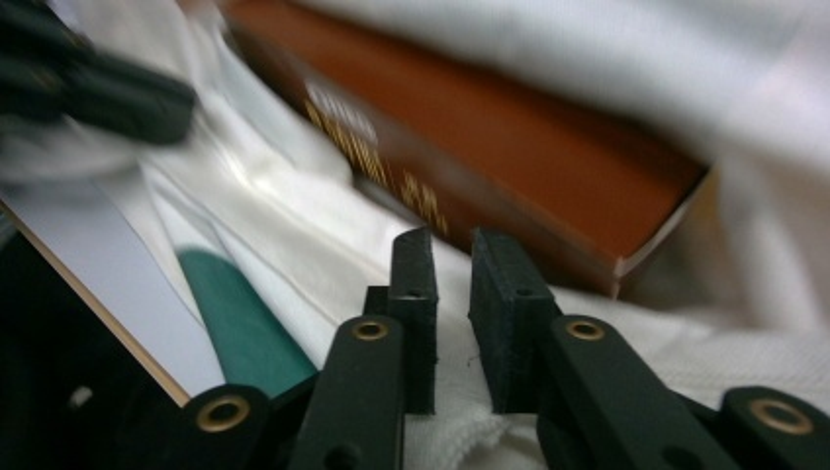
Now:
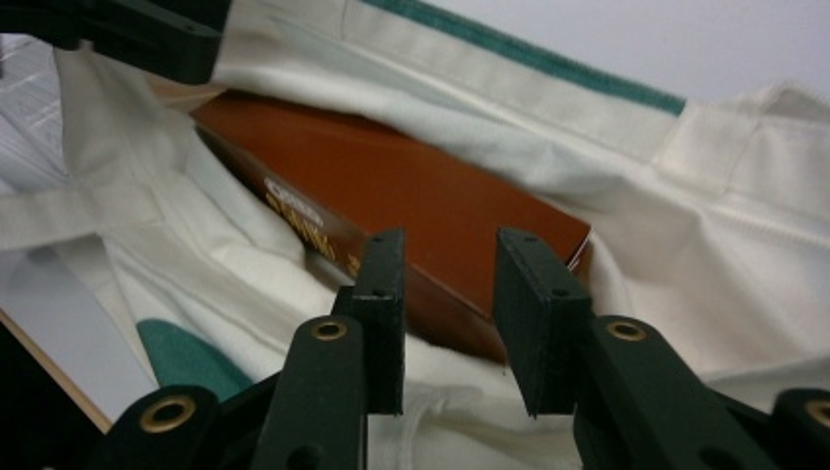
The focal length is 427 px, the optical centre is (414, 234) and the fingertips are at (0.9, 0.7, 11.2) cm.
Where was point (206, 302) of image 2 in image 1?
[247, 243]
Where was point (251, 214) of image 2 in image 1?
[290, 132]
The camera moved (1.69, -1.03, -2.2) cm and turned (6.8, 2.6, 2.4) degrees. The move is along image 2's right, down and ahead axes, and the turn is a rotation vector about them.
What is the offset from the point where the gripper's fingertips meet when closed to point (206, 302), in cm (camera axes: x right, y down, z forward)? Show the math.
Match in image 1: (247, 243)
Lens distortion: small
With the camera's turn undone = (247, 243) rotated by (-6.8, -2.6, -2.4) degrees = (224, 302)
Disparity in x = 224 - 206 = 18 px
Pixels from centre = 224 - 414 = -190 px
Depth = (focal length * move right - pixels from centre * move ahead) / disparity = (427 * 1.69 - (-190) * (-2.2)) / 18 = (721.63 - 418) / 18 = 303.63 / 18 = 16.9 cm
Right of the camera = (x - centre x) * depth / focal length = (206 - 414) * 16.9 / 427 = -8.2 cm
Down from the camera = (y - centre y) * depth / focal length = (302 - 234) * 16.9 / 427 = 2.7 cm
Offset = (right, down, depth) - fingertips = (-8.2, 2.7, 16.9) - (0.9, 0.7, 11.2) = (-9.1, 2.0, 5.7) cm
If I closed now, would that point be between the fingertips? no
